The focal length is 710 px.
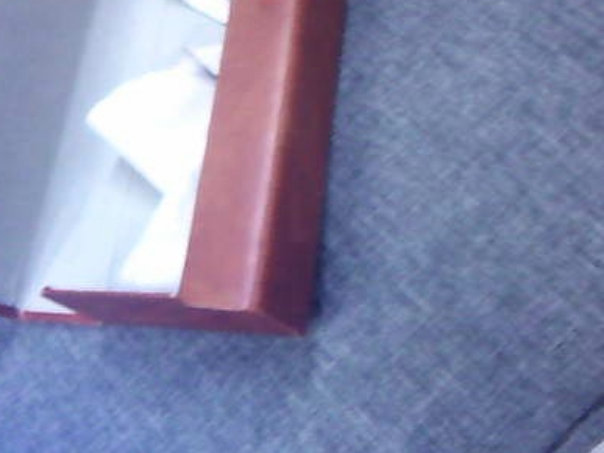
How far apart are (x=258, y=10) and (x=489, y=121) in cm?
6.6

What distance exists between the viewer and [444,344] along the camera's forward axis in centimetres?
17.7

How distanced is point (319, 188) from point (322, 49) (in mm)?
37

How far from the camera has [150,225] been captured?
179 mm

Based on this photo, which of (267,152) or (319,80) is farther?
(319,80)

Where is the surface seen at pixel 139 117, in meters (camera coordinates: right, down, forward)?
(-0.046, -0.031, 0.196)

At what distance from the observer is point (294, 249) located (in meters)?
0.171

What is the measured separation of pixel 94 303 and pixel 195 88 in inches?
2.60

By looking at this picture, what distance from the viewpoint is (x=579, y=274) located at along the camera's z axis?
6.83 inches

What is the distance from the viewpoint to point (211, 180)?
0.163 metres

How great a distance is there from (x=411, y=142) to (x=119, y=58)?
0.104 m

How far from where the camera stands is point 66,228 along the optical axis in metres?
0.213

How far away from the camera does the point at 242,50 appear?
0.173 metres

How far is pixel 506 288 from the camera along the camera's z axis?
0.579ft

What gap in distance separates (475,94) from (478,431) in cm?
8.4

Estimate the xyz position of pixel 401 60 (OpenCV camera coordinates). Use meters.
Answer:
(0.027, -0.046, 0.198)

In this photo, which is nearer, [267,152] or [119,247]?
[267,152]

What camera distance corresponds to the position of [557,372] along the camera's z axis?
17.0 cm

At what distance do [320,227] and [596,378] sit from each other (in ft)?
0.241

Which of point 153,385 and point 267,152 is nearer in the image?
point 267,152

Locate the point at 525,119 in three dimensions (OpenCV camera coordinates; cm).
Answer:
(5.6, -2.7, 18.5)
